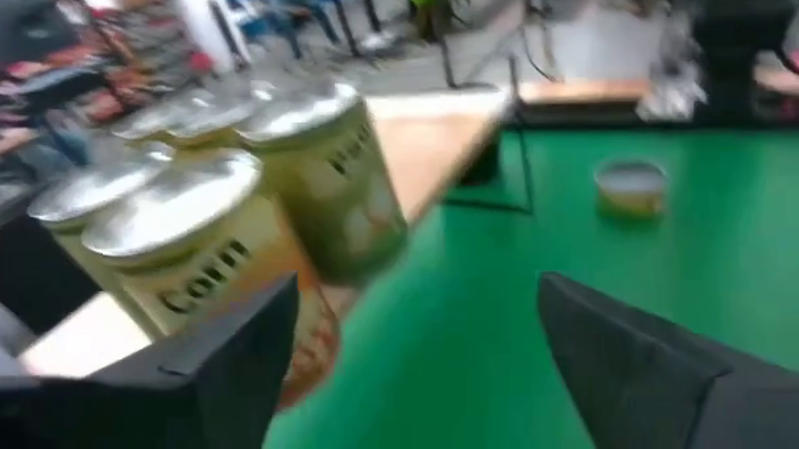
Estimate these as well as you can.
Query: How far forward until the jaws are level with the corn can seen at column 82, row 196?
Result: 9.5 centimetres
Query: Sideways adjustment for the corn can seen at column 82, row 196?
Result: 15.2 centimetres left
